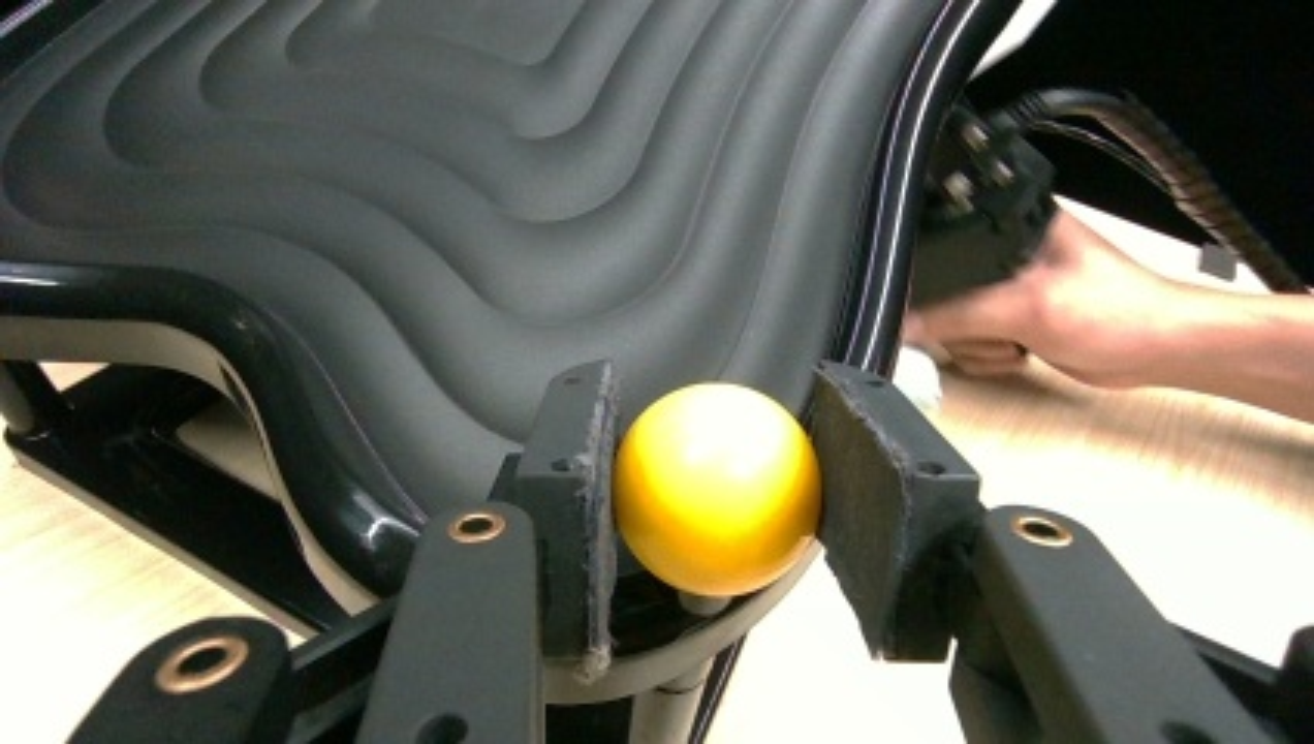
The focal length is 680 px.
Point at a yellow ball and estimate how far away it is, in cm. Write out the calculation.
Pixel: (717, 472)
Edge pixels: (717, 382), (717, 593)
Size in the image = 593 - 382 = 211 px
Physical size ≈ 2.9 cm
Depth = focal length * physical size / size in the image = 680 * 2.9 / 211 = 9.3 cm
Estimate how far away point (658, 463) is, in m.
0.090
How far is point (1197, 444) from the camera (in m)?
0.321
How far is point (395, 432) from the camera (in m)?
0.123
